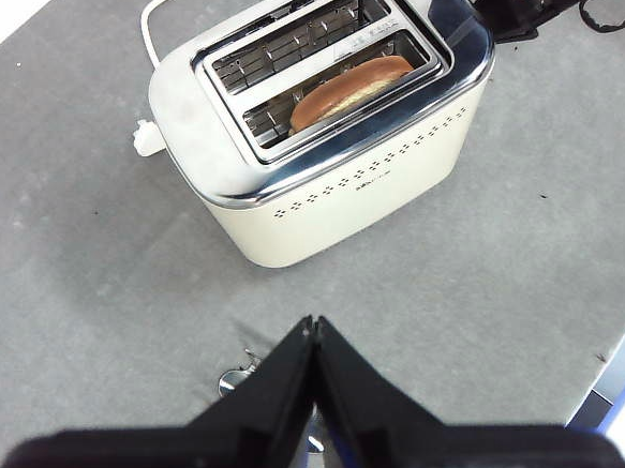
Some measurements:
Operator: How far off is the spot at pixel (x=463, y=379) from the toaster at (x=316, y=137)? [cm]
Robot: 26.7
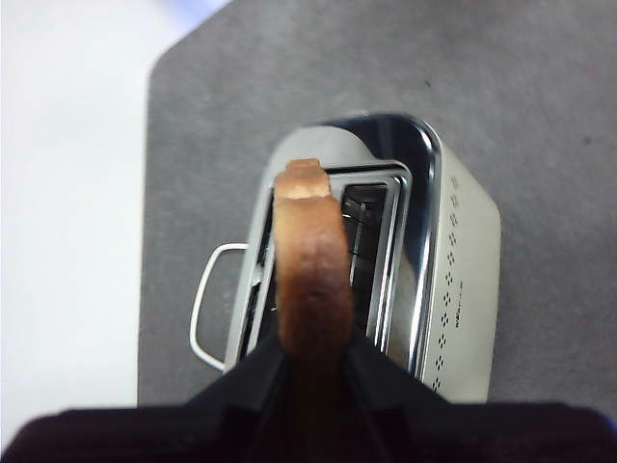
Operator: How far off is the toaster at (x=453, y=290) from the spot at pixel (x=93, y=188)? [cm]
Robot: 62.9
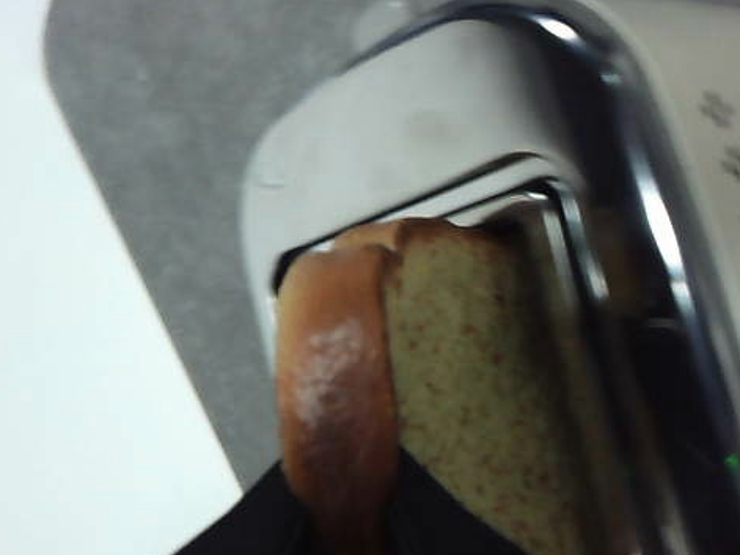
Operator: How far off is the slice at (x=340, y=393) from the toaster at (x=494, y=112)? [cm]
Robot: 9.3
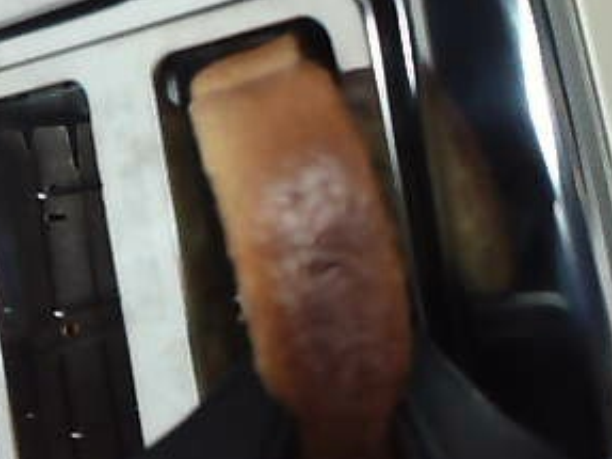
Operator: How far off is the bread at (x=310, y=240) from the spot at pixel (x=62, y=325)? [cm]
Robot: 11.1
